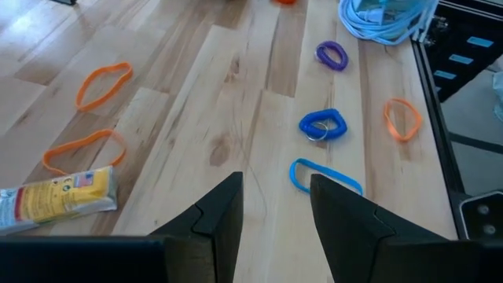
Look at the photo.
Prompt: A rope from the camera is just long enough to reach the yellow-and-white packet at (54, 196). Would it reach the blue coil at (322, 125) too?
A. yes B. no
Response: B

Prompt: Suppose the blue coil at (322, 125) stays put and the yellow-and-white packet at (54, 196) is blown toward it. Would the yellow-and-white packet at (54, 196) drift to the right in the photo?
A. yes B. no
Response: A

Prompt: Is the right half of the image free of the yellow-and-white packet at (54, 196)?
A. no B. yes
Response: B

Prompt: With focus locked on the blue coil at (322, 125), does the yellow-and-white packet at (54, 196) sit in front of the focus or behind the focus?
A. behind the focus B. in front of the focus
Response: B

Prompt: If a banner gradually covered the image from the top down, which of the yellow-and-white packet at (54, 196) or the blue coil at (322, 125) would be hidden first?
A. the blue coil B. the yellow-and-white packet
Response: A

